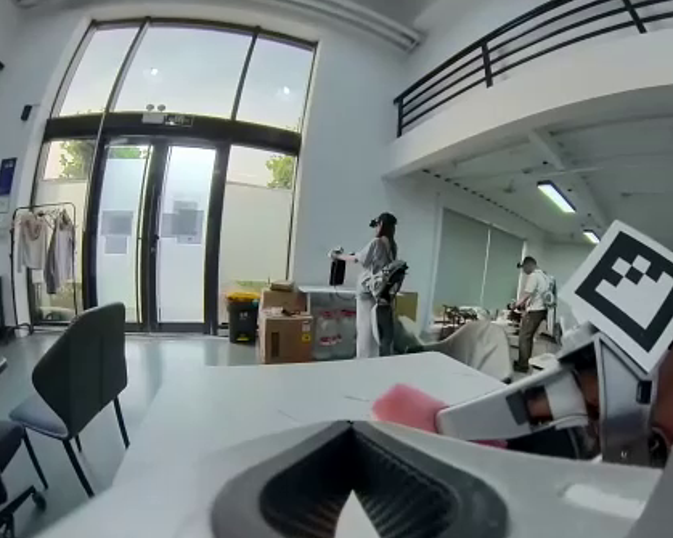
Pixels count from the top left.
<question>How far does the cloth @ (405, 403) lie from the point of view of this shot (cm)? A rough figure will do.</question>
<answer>Maybe 18 cm.</answer>
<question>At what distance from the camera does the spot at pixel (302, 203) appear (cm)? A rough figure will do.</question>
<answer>285 cm from the camera.</answer>
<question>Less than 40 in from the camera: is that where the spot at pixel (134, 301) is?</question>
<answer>No</answer>
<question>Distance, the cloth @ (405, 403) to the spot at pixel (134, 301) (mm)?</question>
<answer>I'd say 3239 mm.</answer>
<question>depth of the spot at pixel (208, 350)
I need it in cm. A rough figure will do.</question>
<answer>Roughly 225 cm from the viewpoint.</answer>
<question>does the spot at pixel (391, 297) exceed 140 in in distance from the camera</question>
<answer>No</answer>
